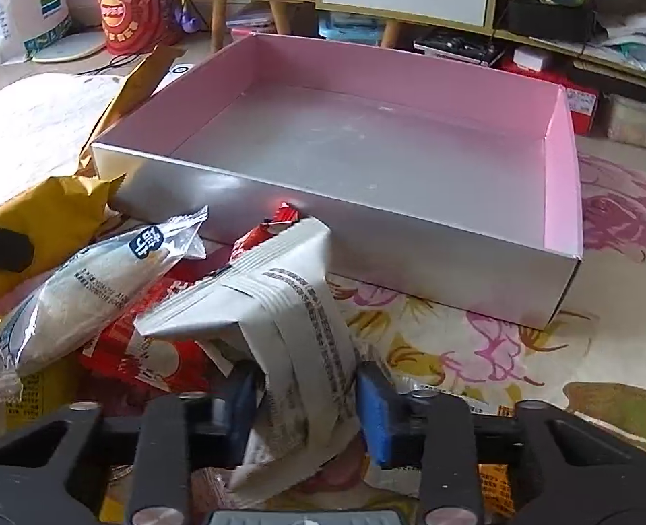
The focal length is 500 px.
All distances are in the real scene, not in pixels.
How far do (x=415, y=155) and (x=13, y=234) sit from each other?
24.6cm

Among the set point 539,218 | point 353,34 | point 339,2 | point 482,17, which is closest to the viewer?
point 539,218

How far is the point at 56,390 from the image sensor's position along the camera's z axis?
0.172 m

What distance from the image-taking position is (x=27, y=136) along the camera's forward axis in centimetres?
35.8

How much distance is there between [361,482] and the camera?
16.7cm

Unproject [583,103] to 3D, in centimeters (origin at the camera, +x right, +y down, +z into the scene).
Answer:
(57.0, -34.4, 95.0)

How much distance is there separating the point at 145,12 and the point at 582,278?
1396 mm

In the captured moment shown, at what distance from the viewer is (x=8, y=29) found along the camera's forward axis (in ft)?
4.274

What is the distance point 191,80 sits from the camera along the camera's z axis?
1.052 ft

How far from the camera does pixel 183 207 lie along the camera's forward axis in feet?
0.828

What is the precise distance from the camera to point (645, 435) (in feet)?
0.574

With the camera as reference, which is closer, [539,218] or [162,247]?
[162,247]

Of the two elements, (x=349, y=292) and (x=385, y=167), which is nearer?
(x=349, y=292)

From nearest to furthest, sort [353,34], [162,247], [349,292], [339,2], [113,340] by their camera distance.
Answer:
[113,340] < [162,247] < [349,292] < [339,2] < [353,34]

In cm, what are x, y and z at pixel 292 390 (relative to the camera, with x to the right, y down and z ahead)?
(-0.8, 3.3, 12.6)

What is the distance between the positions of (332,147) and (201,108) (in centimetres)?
10.0

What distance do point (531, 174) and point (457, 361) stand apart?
6.44 inches

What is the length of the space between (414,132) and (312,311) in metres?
0.250

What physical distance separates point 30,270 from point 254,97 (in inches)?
9.23

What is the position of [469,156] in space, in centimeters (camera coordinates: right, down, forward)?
(9.9, -7.1, 32.3)

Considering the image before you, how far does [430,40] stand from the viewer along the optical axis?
101.5 cm

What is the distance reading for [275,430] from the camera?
127 millimetres

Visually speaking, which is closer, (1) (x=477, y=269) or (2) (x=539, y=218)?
(1) (x=477, y=269)
